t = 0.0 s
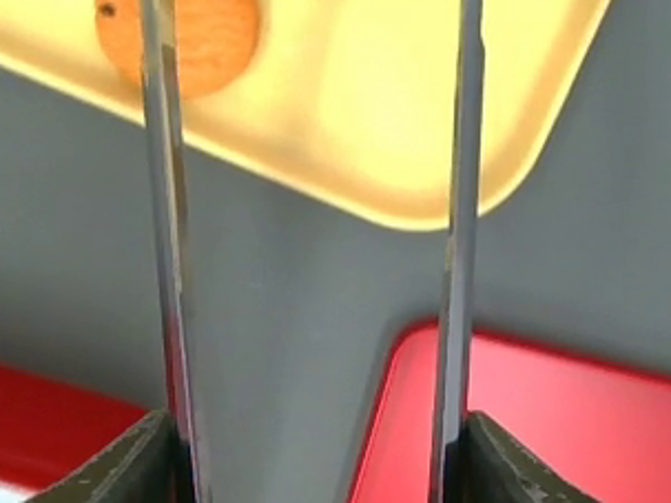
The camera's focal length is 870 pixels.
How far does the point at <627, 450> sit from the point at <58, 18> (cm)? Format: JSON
{"result_cm": 20.8}

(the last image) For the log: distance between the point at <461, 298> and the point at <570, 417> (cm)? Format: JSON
{"result_cm": 5.1}

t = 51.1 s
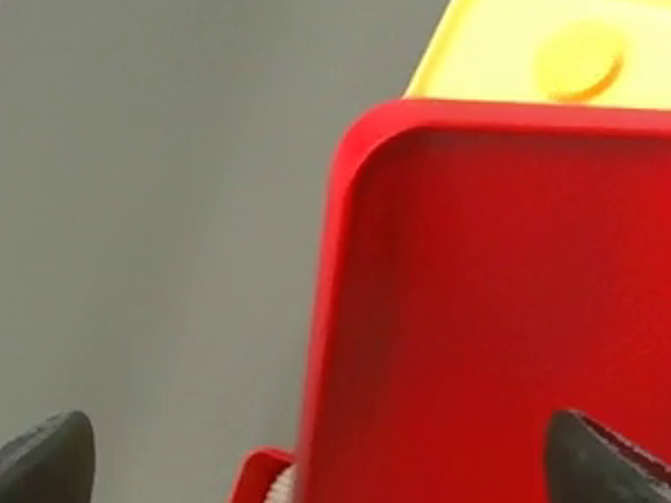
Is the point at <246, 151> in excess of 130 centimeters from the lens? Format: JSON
{"result": false}

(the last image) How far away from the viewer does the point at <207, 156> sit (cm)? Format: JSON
{"result_cm": 60.3}

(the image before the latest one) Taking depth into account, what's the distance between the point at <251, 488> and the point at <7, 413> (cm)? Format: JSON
{"result_cm": 7.6}

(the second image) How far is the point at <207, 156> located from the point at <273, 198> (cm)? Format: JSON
{"result_cm": 6.7}

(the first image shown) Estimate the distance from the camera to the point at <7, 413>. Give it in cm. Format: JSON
{"result_cm": 23.6}

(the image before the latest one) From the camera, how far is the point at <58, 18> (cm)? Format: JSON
{"result_cm": 23.9}

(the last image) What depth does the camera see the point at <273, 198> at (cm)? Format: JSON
{"result_cm": 56.7}

